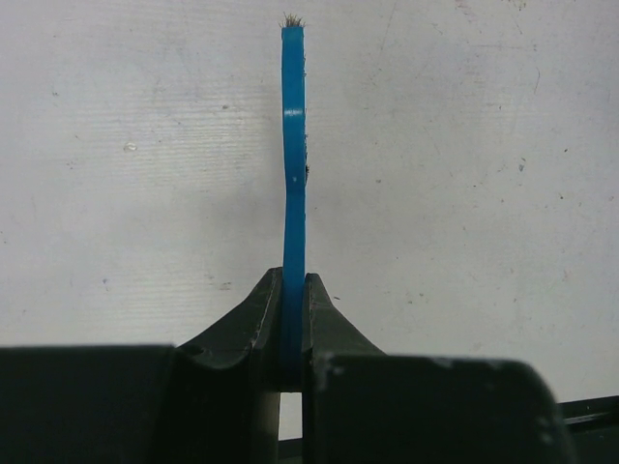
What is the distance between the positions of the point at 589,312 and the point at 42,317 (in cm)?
45.6

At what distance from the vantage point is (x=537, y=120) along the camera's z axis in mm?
306

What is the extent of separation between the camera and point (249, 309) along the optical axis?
10.2cm

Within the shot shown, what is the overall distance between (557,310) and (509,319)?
48 millimetres

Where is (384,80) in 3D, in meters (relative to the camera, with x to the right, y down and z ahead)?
(0.057, -0.116, 0.281)

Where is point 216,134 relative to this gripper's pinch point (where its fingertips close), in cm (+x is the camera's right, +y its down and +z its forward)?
(-6.0, -8.9, 11.9)

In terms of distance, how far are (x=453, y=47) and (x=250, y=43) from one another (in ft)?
0.50

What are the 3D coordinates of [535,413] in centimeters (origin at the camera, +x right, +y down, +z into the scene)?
(2.0, 1.5, 3.2)

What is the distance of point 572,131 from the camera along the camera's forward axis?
0.31 metres

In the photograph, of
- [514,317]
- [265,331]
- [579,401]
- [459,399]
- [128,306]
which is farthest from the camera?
[579,401]

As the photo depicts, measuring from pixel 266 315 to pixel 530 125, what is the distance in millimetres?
302

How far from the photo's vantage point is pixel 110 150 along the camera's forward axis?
260 millimetres

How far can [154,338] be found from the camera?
28.6 cm

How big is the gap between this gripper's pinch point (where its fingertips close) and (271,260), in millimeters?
143

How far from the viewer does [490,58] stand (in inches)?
11.47

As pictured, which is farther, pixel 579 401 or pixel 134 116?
pixel 579 401

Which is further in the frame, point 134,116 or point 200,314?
point 200,314

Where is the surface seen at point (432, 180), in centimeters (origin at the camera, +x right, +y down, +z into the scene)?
(9.9, -4.4, 30.0)

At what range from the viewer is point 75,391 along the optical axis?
0.03 m

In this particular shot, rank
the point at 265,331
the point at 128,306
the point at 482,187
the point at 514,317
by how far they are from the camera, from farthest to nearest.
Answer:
the point at 514,317, the point at 482,187, the point at 128,306, the point at 265,331

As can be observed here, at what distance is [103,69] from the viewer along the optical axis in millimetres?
251

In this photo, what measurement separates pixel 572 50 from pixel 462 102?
0.10 metres

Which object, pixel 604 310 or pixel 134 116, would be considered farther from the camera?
pixel 604 310

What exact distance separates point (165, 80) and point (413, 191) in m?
0.20

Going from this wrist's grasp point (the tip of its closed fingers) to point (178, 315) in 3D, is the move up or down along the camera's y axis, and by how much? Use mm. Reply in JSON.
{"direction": "down", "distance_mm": 43}

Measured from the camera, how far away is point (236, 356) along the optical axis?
0.236 feet

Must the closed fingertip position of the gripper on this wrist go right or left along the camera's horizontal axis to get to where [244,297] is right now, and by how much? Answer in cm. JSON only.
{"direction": "left", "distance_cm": 4.3}
